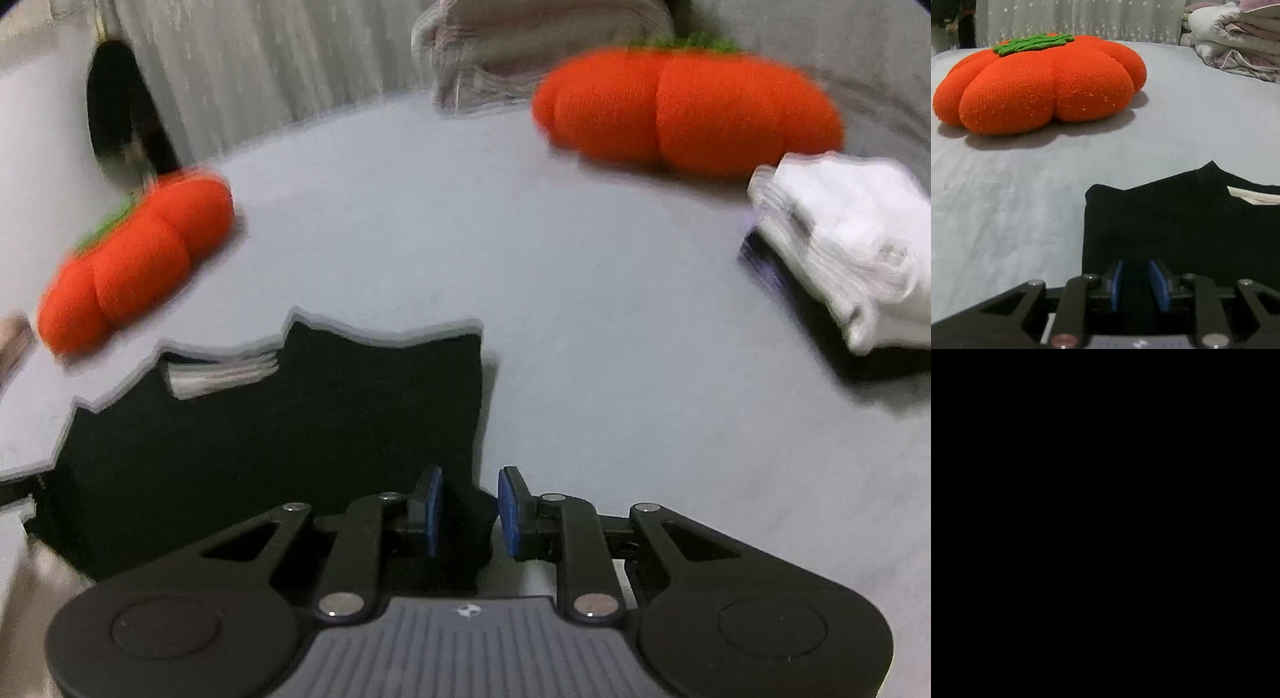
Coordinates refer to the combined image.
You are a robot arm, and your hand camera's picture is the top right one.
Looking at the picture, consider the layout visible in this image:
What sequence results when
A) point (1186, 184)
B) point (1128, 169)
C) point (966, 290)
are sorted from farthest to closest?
point (1128, 169)
point (1186, 184)
point (966, 290)

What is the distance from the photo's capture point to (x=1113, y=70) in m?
0.344

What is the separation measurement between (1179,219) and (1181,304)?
0.115 meters

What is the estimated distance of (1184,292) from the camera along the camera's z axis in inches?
3.62

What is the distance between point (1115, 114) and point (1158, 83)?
21.7 cm

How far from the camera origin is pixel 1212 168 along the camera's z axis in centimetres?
24.4

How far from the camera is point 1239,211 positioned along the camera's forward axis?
208 millimetres

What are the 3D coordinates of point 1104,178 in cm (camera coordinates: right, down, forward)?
(0.0, 0.3, 26.4)

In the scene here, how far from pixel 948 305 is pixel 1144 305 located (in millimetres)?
143

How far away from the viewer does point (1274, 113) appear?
18.69 inches

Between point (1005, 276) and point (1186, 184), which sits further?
point (1186, 184)

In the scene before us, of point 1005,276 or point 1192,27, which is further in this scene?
point 1192,27

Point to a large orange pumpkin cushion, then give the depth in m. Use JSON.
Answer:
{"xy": [1042, 86], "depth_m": 0.305}

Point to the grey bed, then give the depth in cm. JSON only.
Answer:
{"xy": [980, 209], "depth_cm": 22.4}

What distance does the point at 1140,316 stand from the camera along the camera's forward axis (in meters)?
0.129

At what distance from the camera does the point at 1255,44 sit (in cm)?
70.9

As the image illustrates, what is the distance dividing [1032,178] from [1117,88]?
0.172 m

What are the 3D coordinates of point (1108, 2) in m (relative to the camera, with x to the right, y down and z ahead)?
(-0.029, -1.478, 1.840)

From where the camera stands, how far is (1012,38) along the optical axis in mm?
2003

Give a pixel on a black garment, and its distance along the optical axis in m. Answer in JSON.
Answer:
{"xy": [1237, 230], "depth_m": 0.190}
